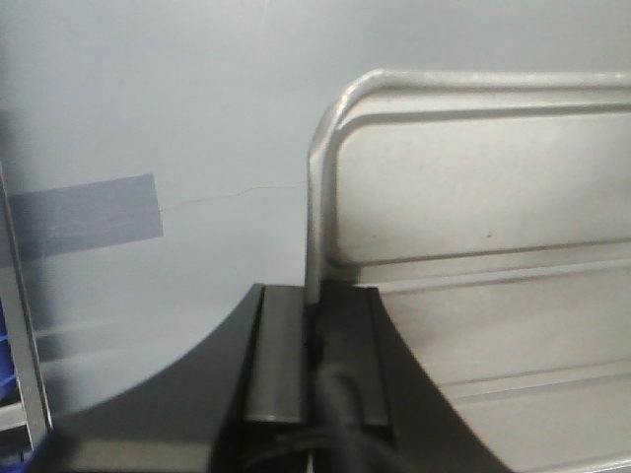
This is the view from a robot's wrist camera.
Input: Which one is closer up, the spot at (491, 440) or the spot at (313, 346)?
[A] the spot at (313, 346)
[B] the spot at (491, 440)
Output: A
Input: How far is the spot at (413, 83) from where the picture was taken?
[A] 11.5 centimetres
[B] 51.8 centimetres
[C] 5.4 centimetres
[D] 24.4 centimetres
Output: A
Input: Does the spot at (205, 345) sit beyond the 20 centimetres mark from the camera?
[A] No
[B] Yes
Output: A
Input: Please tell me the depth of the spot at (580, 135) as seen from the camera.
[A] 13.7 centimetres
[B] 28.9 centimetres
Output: A
